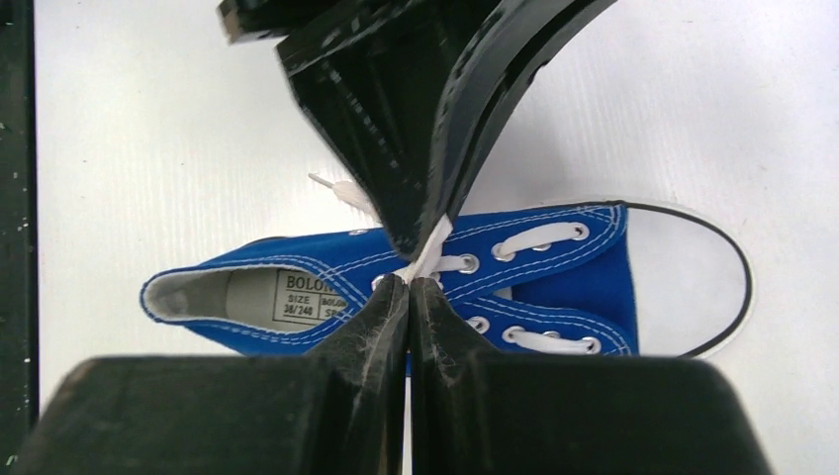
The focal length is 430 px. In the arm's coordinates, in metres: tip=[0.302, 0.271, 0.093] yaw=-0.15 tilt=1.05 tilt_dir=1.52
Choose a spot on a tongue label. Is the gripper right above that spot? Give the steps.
Tongue label: pixel (310, 302)
Spot straight below the gripper: (436, 295)
Offset right in the image ≈ -0.065 m
Offset up in the image ≈ -0.005 m
Image right, in the arm's axes = (cos(yaw), sin(yaw)) = (cos(-0.15), sin(-0.15)) = (0.989, -0.149)
Image up, in the arm's axes = (-sin(yaw), cos(yaw)) = (0.149, 0.989)
Move = offset right × image right + offset up × image up = -0.065 × (0.989, -0.149) + (-0.005) × (0.149, 0.989) = (-0.065, 0.005) m
Target = tip + move = (0.302, 0.271) + (-0.065, 0.005) = (0.237, 0.276) m
Distance to move = √((-0.065)² + 0.005²) = 0.065 m
Lined up (within 0.02 m)? 0.065 ≥ 0.02, so no
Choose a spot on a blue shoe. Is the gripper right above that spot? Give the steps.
Blue shoe: pixel (543, 286)
Spot straight below the gripper: (436, 295)
Offset right in the image ≈ 0.050 m
Offset up in the image ≈ 0.003 m
Image right, in the arm's axes = (cos(yaw), sin(yaw)) = (cos(-0.15), sin(-0.15)) = (0.989, -0.149)
Image up, in the arm's axes = (-sin(yaw), cos(yaw)) = (0.149, 0.989)
Move = offset right × image right + offset up × image up = 0.050 × (0.989, -0.149) + 0.003 × (0.149, 0.989) = (0.050, -0.004) m
Target = tip + move = (0.302, 0.271) + (0.050, -0.004) = (0.352, 0.267) m
Distance to move = √(0.050² + (-0.004)²) = 0.050 m
Lined up (within 0.02 m)? 0.050 ≥ 0.02, so no
